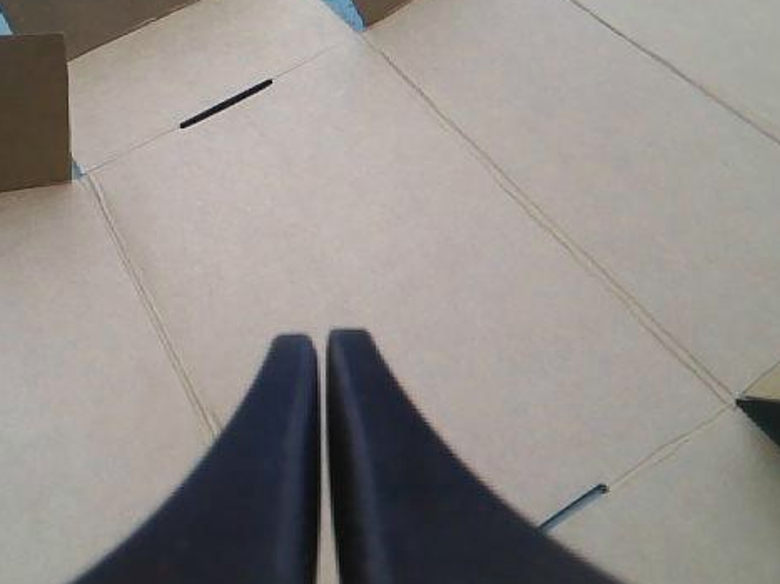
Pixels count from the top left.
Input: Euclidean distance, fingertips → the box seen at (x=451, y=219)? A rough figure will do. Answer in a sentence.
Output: The box seen at (x=451, y=219) is located 290 mm from the end effector's fingertips.
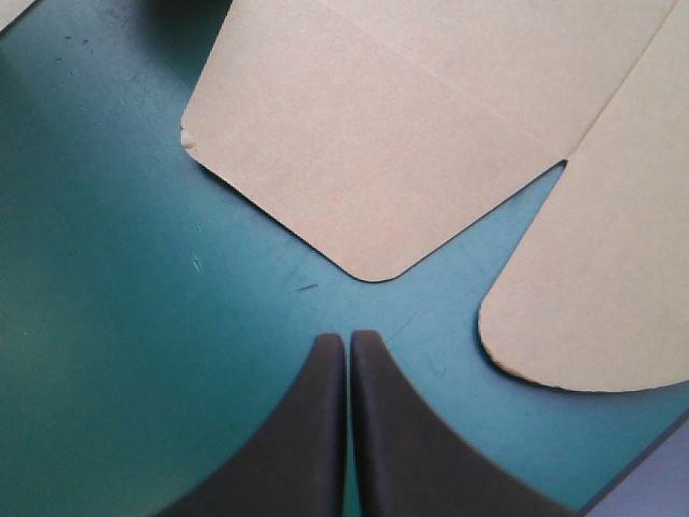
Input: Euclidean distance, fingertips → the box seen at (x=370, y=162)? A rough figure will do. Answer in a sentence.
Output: The box seen at (x=370, y=162) is located 146 mm from the end effector's fingertips.
